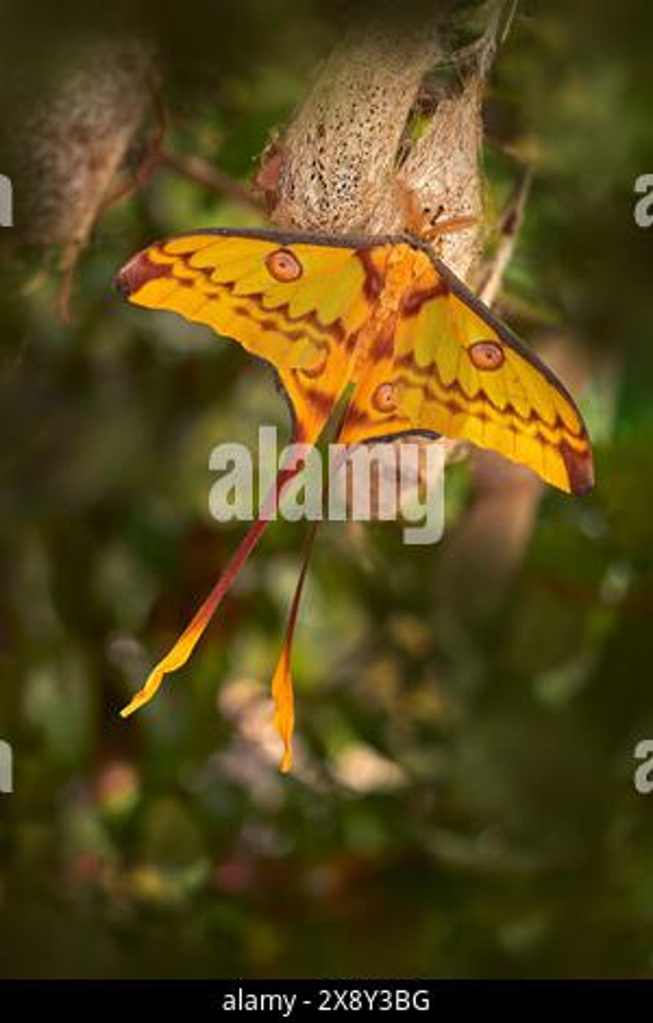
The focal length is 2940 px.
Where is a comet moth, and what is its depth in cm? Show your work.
Location: (366, 355)
Endpoints: (122, 273), (588, 455)
Span in the image = sqrt((588 - 122)**2 + (455 - 273)**2) = 500 px
Actual span ~ 17.5 cm
Distance from the camera = focal length * actual span / span in the image = 2940 * 17.5 / 500 = 102.9 cm
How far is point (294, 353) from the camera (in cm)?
103.2
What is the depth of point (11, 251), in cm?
139.5
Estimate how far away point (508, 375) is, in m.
1.023
